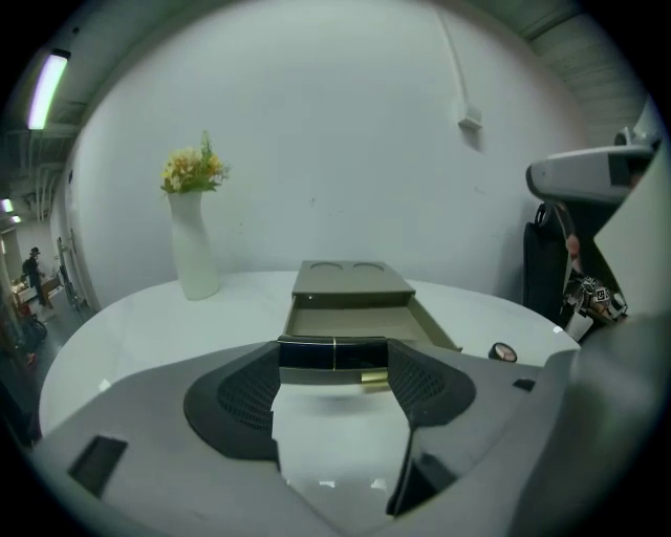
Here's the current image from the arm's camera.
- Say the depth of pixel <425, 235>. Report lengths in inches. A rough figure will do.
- Pixel <425, 235> sits about 19 inches away.
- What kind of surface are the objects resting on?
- A glossy white table
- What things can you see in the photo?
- A vase of flowers, an open drawer box, a small round dark object and a gripper holding something dark and shiny are in view, with a person in the background.
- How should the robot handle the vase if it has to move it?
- Grip it gently and keep it upright
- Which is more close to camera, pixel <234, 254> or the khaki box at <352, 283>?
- The khaki box at <352, 283>.
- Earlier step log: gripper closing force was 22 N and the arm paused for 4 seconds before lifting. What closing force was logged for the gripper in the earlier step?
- 22 N
